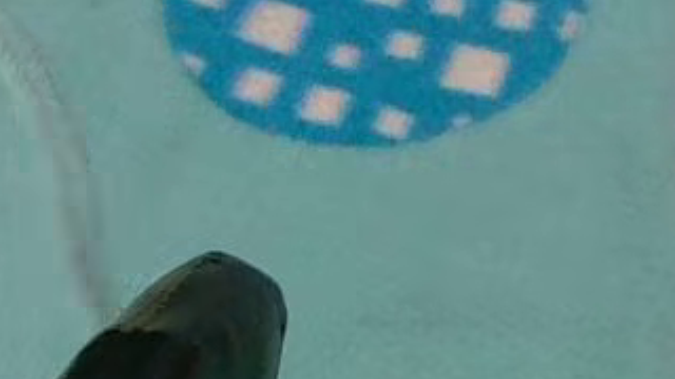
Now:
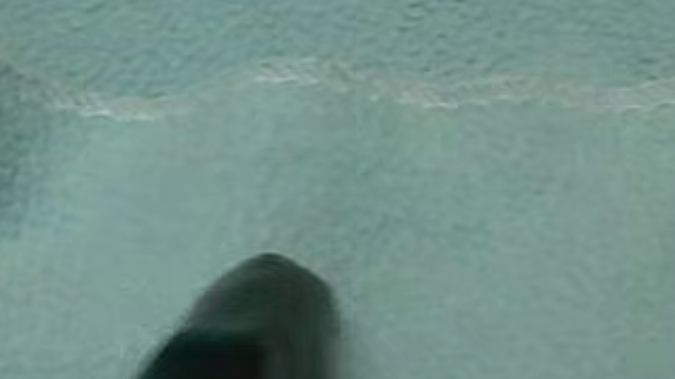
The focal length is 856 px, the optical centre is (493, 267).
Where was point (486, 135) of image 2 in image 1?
out of view
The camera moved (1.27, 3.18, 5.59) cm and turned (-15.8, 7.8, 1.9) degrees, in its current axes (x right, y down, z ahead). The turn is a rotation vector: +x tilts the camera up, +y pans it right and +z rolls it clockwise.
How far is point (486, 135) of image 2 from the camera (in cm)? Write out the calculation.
Same point in image 1: out of view, so can't triangulate
Estimated depth ≈ 11.9 cm
